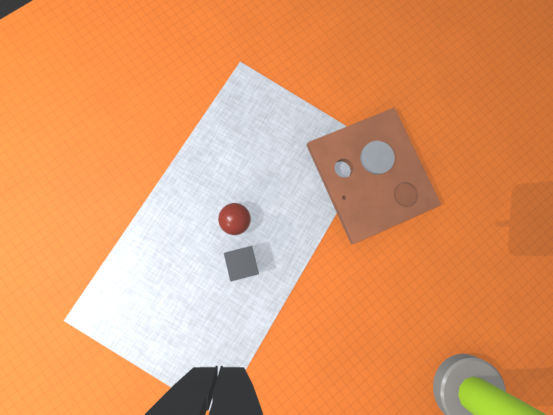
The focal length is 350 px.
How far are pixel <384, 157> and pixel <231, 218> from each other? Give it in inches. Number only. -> 9.0
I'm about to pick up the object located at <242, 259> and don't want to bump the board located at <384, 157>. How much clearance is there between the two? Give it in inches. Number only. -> 5.1
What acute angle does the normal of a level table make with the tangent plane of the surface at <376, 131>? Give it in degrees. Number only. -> 90
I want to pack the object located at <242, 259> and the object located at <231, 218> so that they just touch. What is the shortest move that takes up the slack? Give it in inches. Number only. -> 0.7
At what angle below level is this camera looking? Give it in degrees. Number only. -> 81
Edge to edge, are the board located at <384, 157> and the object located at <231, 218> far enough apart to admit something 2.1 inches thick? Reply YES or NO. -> YES
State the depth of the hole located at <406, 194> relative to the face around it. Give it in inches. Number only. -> 0.3
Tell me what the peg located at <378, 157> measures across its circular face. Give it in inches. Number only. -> 1.9
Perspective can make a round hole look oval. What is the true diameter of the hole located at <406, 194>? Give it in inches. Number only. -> 1.4
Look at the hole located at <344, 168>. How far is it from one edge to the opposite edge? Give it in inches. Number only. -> 1.1
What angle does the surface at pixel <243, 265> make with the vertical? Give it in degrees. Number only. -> 90
